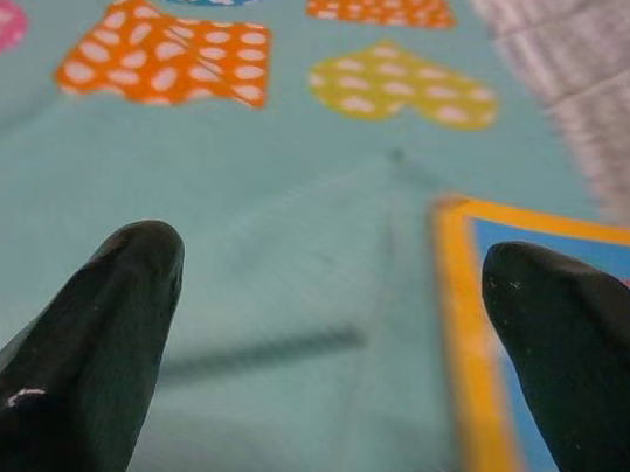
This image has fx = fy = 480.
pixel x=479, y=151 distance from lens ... 23.9 centimeters
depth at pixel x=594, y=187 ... 24.3 centimeters
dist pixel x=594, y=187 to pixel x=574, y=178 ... 1.1 centimeters
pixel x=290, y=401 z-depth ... 13.6 centimeters
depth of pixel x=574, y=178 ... 24.4 centimeters
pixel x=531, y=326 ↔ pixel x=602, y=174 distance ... 21.0 centimeters
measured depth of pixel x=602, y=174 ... 25.5 centimeters
